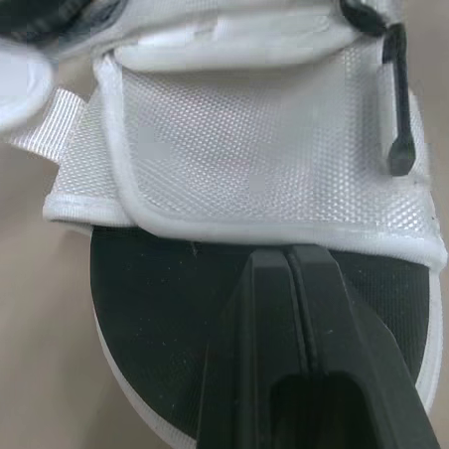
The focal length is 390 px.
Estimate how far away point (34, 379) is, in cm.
11.0
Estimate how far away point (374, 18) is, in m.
0.106
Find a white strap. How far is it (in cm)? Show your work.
Pixel: (45, 139)
Edge pixels: (31, 151), (62, 89)
Size in pixels = √((62 − 31)² + (151 − 89)²) = 69 px
Physical size ≈ 2.3 cm
Depth = focal length × physical size ÷ size in pixels = 390 × 2.3 ÷ 69 = 13.0 cm
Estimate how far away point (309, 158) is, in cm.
10.4
